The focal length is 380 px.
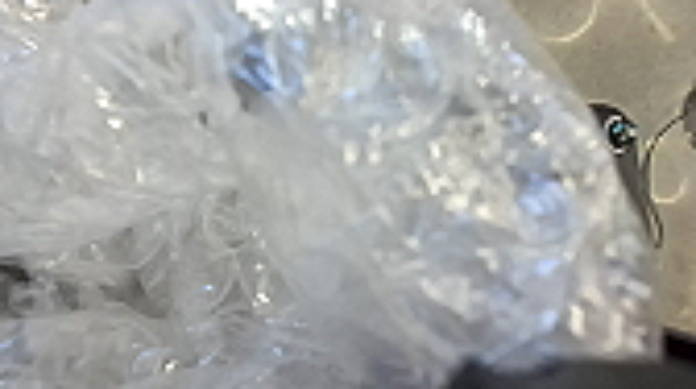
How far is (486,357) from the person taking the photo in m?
0.093

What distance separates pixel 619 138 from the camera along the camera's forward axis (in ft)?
2.675

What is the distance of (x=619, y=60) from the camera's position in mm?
1042

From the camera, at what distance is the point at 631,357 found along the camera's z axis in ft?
0.283

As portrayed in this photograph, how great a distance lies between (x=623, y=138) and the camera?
81.6 centimetres

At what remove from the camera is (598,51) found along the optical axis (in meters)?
1.041
